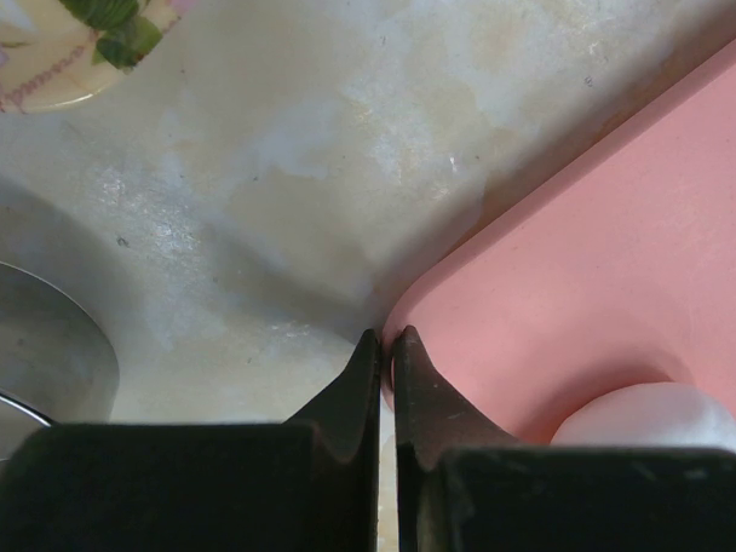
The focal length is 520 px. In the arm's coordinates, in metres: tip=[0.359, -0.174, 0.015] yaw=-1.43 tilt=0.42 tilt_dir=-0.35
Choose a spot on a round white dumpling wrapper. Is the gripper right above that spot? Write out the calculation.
Round white dumpling wrapper: pixel (648, 415)
Where the gripper would land: (390, 335)
Offset right in the image ≈ 0.078 m
Offset up in the image ≈ -0.028 m
Image right, in the arm's axes = (cos(yaw), sin(yaw)) = (cos(-1.43), sin(-1.43)) = (0.140, -0.990)
Image up, in the arm's axes = (-sin(yaw), cos(yaw)) = (0.990, 0.140)
Move = offset right · image right + offset up · image up = 0.078 · (0.140, -0.990) + (-0.028) · (0.990, 0.140) = (-0.017, -0.081) m
New position = tip + move = (0.359, -0.174) + (-0.017, -0.081) = (0.342, -0.255) m
Length of the move = √((-0.017)² + (-0.081)²) = 0.083 m
Lined up (within 0.02 m)? 0.083 ≥ 0.02, so no
